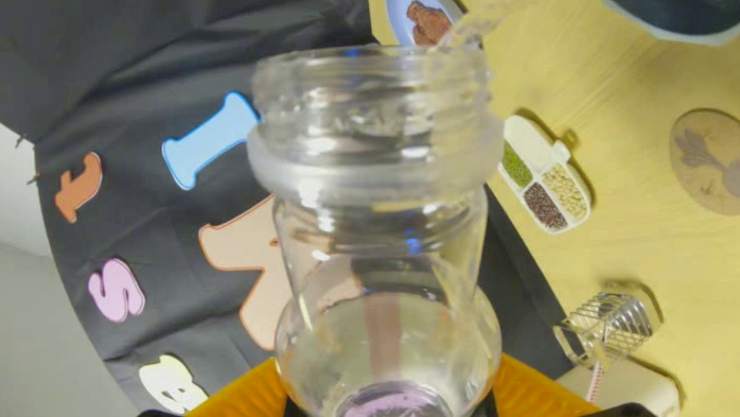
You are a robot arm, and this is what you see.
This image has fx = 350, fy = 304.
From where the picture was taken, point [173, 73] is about 83.6 cm away.
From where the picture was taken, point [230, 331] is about 75.9 cm away.
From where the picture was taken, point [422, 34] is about 40.2 cm away.
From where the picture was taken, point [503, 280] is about 72.0 cm away.
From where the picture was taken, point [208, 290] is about 77.8 cm away.
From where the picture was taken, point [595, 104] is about 23.3 cm away.
